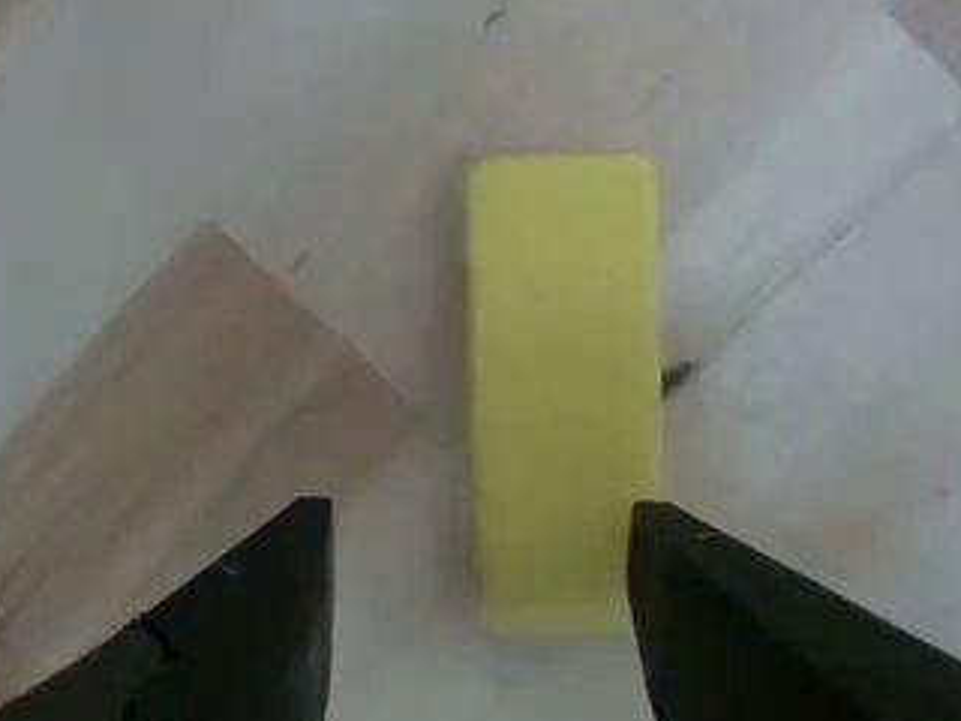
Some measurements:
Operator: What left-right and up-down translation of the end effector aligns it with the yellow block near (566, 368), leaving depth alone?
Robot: right 0.9 centimetres, up 1.8 centimetres
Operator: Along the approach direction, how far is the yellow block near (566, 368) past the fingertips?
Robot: 0.7 centimetres
